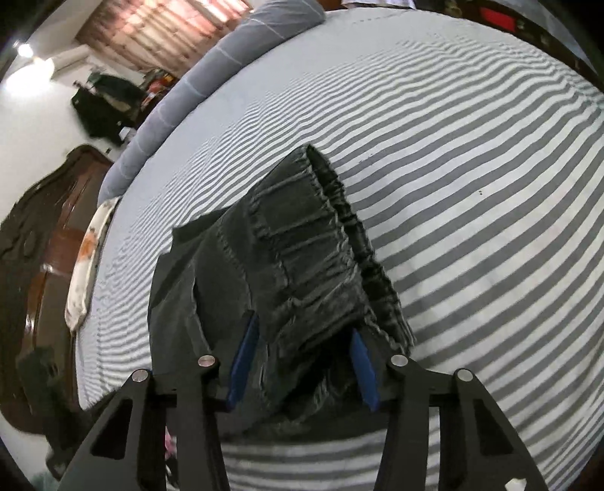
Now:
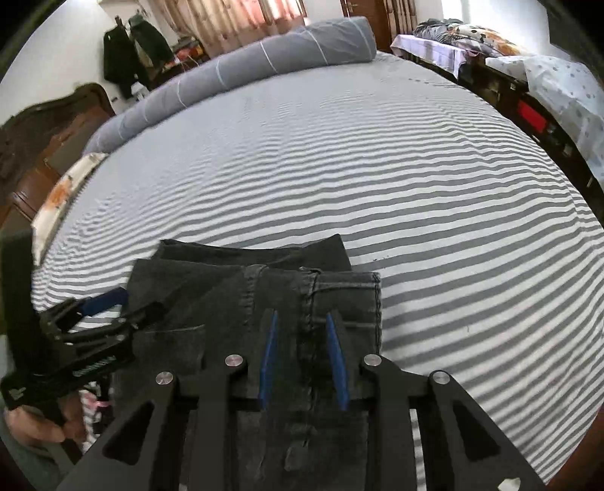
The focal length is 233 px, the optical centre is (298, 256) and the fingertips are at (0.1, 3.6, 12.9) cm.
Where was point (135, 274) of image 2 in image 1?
[158, 269]
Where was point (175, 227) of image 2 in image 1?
[187, 215]
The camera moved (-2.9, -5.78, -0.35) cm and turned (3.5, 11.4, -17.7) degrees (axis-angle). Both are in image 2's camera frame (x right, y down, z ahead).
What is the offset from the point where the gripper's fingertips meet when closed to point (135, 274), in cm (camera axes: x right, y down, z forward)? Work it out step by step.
Match in image 1: (158, 269)
Lens distortion: too large to triangulate
Estimated depth: about 21.2 cm
Right of the camera: about -18.2 cm
Down from the camera: about 2.0 cm
From the fingertips = (right, down, depth) - fingertips = (-18.2, 2.0, 21.2) - (0.1, 3.6, 12.9) = (-18.3, -1.6, 8.3) cm
Between the fingers? no
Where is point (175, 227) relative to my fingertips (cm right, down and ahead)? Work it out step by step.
Match in image 1: (187, 215)
Lens distortion: too large to triangulate
Estimated depth: about 27.7 cm
Right of the camera: about -16.4 cm
Down from the camera: about -3.9 cm
From the fingertips = (right, down, depth) - fingertips = (-16.4, -3.9, 27.7) - (0.1, 3.6, 12.9) = (-16.5, -7.5, 14.8) cm
Between the fingers? no
